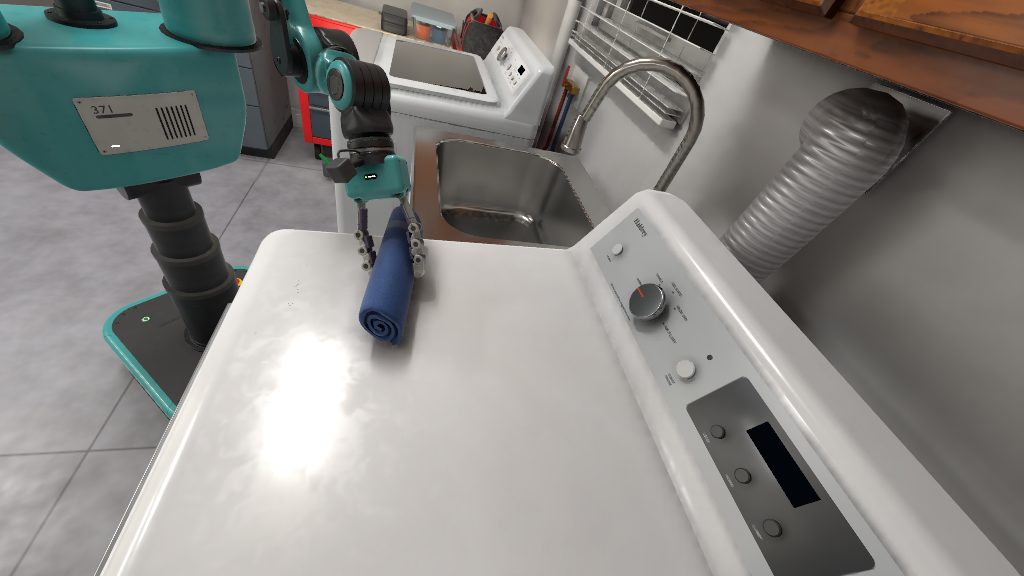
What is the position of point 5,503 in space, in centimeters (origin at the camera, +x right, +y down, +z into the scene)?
(-135.3, 57.6, 96.9)

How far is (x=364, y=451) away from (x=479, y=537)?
0.508ft

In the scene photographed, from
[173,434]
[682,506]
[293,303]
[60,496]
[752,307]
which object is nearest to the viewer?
[173,434]

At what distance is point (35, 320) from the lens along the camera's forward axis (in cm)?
130.7

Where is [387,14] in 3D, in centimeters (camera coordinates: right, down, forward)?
(-67.9, -149.2, 197.8)

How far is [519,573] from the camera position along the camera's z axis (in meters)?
0.361

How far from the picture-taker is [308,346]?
18.98 inches

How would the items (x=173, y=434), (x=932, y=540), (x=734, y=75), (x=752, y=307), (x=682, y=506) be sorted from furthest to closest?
(x=734, y=75), (x=752, y=307), (x=682, y=506), (x=173, y=434), (x=932, y=540)

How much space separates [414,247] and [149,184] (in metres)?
0.723

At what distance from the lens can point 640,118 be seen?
115.5cm

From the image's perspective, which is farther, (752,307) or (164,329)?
(164,329)

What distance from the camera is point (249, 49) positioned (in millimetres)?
755

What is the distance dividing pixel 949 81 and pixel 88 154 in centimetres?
117.9

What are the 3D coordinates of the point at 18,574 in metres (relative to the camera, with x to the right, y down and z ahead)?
(-1.212, 0.704, 0.890)

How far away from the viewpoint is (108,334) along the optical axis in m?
1.112

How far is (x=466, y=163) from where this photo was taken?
1.279m

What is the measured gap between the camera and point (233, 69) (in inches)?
30.84

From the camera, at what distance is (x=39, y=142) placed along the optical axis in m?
0.615

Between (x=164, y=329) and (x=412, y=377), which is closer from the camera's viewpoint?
(x=412, y=377)

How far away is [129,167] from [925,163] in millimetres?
1357

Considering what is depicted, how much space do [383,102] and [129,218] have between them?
6.762ft

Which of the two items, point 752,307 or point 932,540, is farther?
point 752,307

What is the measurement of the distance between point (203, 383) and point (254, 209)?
77.72 inches
